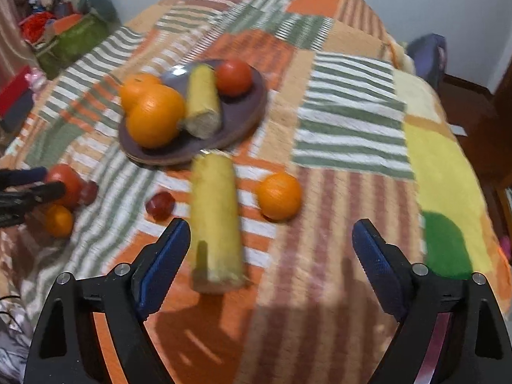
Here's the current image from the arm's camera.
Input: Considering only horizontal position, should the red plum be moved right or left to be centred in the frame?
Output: right
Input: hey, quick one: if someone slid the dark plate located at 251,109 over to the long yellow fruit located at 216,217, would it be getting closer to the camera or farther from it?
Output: closer
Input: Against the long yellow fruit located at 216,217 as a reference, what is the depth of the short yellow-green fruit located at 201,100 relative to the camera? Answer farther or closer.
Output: farther
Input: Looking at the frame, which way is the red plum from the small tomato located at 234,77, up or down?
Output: down
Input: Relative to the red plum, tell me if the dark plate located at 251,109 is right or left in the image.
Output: right
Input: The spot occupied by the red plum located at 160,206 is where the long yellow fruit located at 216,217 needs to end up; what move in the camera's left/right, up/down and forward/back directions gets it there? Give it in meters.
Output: left by 0.055, up by 0.001 and forward by 0.025
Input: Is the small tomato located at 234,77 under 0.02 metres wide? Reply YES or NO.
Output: NO
